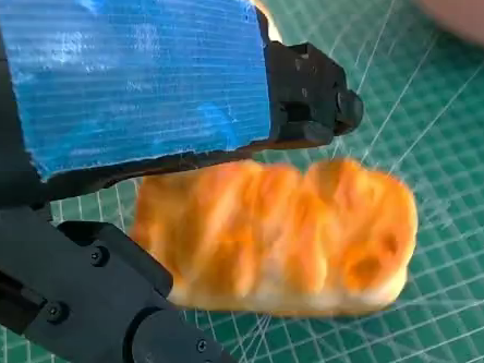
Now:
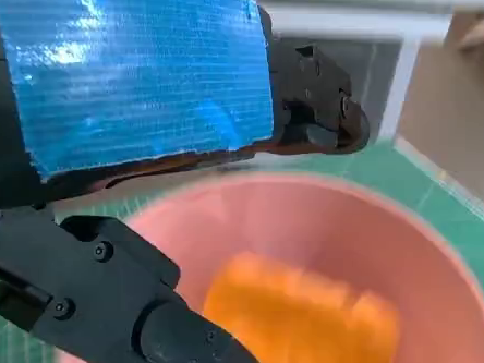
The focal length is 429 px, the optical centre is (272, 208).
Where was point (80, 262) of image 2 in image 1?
on the gripper
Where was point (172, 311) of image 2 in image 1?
on the gripper
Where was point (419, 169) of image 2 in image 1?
out of view
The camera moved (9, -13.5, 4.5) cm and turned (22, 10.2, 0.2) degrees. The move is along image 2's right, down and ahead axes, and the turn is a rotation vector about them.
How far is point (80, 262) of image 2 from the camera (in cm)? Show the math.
In image 1: it moves with the camera, so can't triangulate
Depth by eye: about 7.8 cm
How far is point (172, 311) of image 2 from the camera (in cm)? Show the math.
In image 1: it moves with the camera, so can't triangulate
Depth by eye: about 9.1 cm
